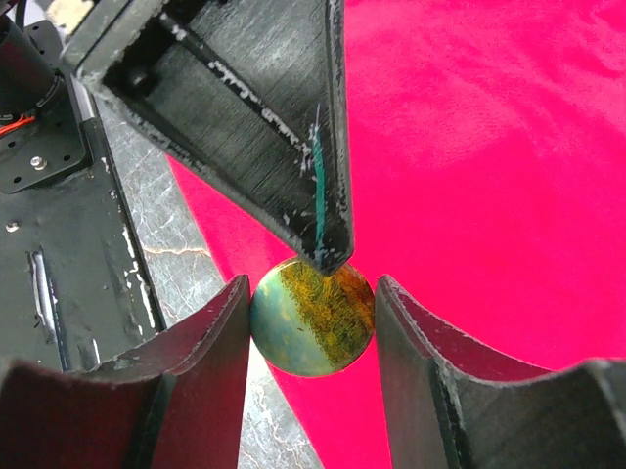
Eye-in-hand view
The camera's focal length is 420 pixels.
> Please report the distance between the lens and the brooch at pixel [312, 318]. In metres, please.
0.136
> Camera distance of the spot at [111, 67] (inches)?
3.7
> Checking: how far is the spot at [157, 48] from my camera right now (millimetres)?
102
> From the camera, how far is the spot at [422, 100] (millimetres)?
320
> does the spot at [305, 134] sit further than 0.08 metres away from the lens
Yep.
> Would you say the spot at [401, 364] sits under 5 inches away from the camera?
Yep.
